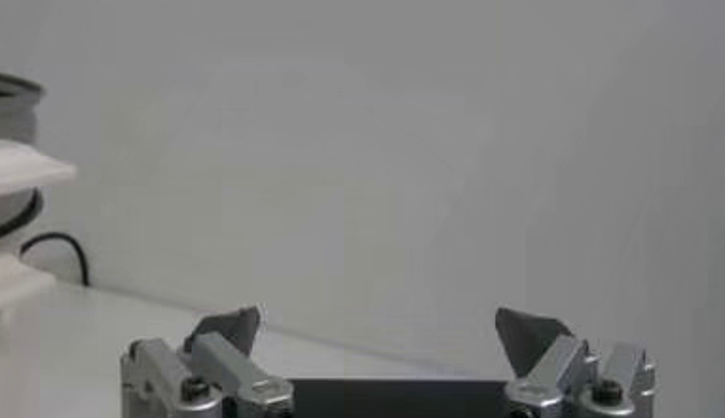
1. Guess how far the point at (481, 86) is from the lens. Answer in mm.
From the lens, the point at (481, 86) is about 518mm away.
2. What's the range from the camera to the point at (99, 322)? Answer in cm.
Looking through the camera, the point at (99, 322) is about 57.0cm away.
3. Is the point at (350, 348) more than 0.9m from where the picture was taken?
nope
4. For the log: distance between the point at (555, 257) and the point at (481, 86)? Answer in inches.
The segment joining the point at (555, 257) and the point at (481, 86) has a length of 6.3in.
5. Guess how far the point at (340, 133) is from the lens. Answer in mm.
The distance from the camera to the point at (340, 133) is 553mm.
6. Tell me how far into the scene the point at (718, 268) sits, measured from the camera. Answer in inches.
The depth of the point at (718, 268) is 20.2in.
